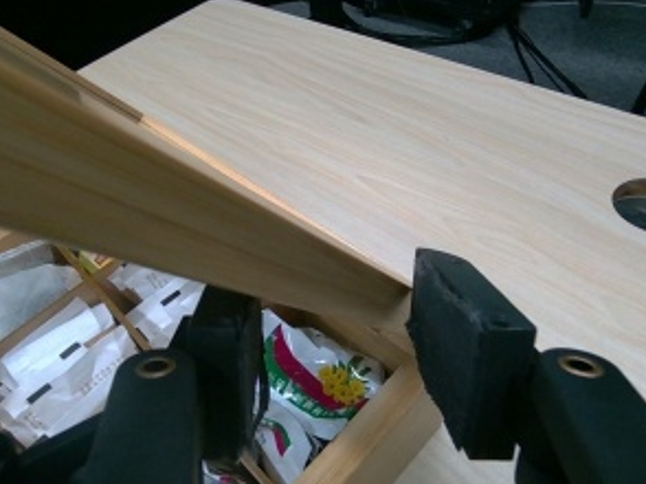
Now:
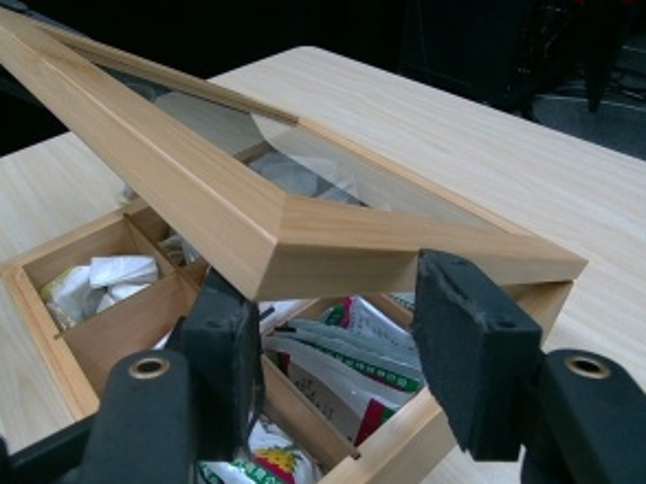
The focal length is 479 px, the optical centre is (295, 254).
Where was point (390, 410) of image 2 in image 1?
out of view
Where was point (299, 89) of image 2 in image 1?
[203, 56]
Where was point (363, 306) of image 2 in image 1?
hidden
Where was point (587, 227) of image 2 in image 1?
[529, 211]
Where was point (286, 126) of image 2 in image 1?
hidden
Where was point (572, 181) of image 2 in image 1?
[515, 146]
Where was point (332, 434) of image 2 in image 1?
out of view
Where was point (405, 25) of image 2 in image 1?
out of view
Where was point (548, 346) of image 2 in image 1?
hidden
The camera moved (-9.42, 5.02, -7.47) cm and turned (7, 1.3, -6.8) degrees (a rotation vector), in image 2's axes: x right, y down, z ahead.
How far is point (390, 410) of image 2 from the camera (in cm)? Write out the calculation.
Match in image 1: out of view, so can't triangulate
Depth by eye ≈ 20.4 cm
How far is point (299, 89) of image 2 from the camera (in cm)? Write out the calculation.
Match in image 1: (203, 56)
Lens distortion: small
Corrected for the turn = (203, 56) rotated by (-7, -1.3, 6.8) degrees = (216, 111)
Parallax in x = 216 − 299 = -83 px
Pixels from centre = 216 − 295 = -79 px
Depth = (focal length × move right − pixels from centre × move ahead) ÷ parallax = (479 × (-9.42) − (-79) × (-7.47)) ÷ (-83) = (-4512.18 − 590.13) ÷ (-83) = -5102.31 ÷ (-83) = 61.5 cm
